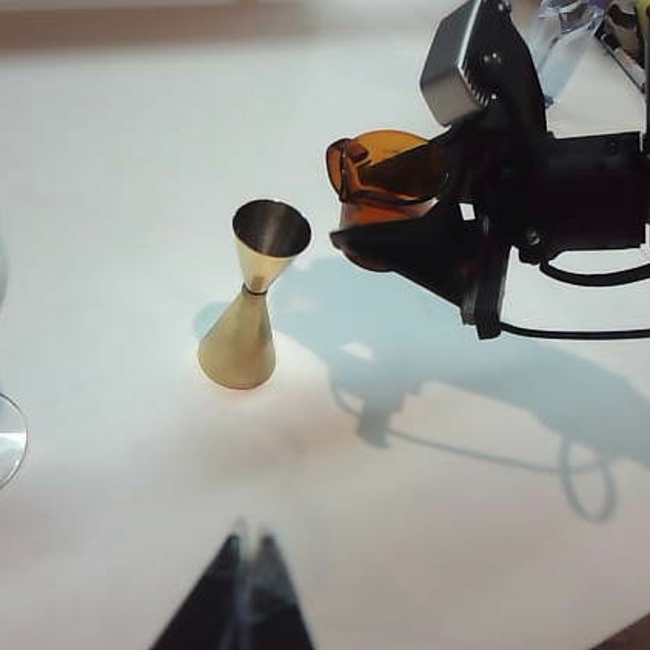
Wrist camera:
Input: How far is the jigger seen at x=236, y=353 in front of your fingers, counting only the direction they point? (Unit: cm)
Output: 29.6 centimetres from the fingertips.
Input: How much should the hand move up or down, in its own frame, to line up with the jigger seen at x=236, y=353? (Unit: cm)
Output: It's 17.2 centimetres down in the gripper's frame.
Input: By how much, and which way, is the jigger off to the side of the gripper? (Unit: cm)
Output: Looks like 4.4 centimetres left.
